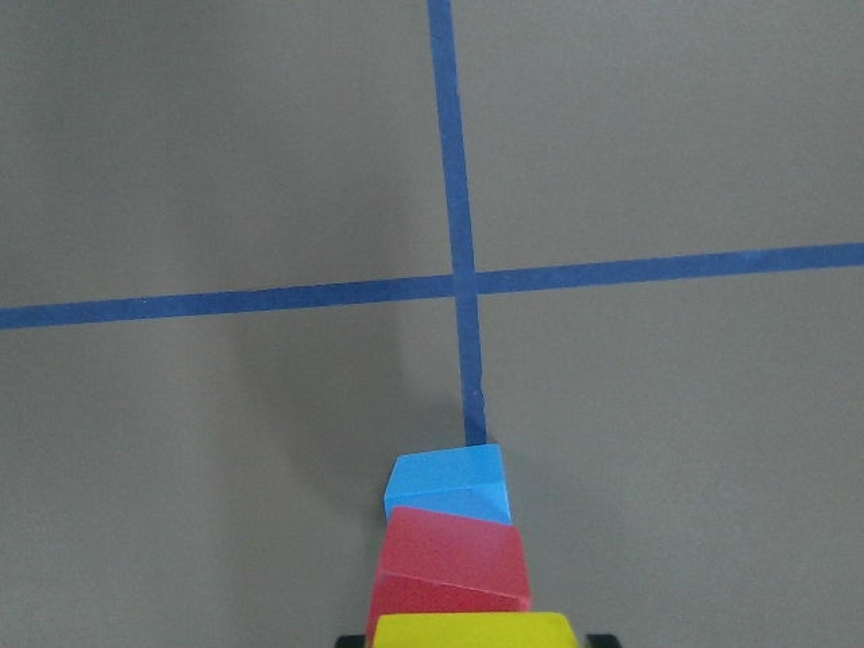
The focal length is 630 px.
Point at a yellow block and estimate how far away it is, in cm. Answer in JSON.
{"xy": [473, 629], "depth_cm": 15.5}
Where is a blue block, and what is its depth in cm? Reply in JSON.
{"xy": [451, 483], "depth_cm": 24.7}
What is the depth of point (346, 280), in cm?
28.3
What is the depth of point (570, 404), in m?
0.286
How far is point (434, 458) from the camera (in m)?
0.278
